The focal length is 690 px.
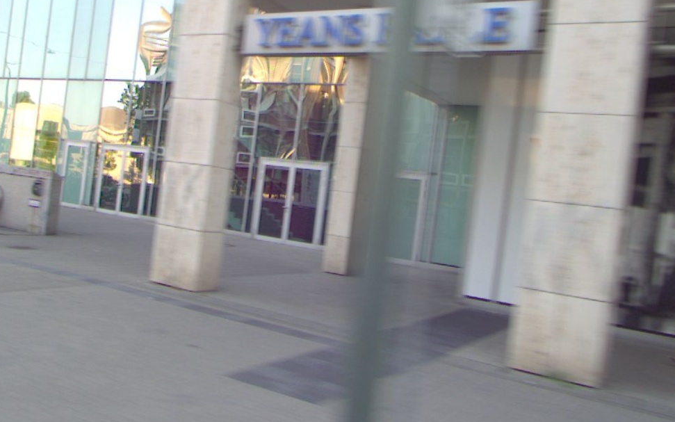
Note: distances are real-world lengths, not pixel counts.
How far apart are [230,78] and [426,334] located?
163 inches

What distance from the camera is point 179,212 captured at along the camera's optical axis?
30.4ft

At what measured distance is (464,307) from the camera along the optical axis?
10.7 metres

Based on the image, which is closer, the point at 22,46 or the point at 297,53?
the point at 297,53

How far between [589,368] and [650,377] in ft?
4.21

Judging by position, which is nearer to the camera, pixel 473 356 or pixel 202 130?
pixel 473 356

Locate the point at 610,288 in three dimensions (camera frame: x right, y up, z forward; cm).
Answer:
(255, -71, 674)

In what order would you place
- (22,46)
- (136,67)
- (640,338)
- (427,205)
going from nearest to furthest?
(427,205), (640,338), (136,67), (22,46)

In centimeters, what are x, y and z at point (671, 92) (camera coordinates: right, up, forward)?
(441, 152, 960)

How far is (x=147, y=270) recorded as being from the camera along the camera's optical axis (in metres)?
11.1

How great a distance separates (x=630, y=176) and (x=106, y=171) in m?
20.7

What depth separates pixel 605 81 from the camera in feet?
22.5

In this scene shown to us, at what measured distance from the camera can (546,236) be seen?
7045 millimetres

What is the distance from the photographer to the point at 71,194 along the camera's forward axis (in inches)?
973

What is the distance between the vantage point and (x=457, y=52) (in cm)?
316

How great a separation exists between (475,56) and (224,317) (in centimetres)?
527

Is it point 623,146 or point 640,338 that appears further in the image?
point 640,338

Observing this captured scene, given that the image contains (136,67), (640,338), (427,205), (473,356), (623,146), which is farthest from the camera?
(136,67)

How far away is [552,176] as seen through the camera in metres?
7.03

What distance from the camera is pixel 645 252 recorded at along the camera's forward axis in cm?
965

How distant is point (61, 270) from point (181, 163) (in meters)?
2.39

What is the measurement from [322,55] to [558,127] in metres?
3.05

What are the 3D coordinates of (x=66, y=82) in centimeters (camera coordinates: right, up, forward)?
(-1020, 464, 2489)
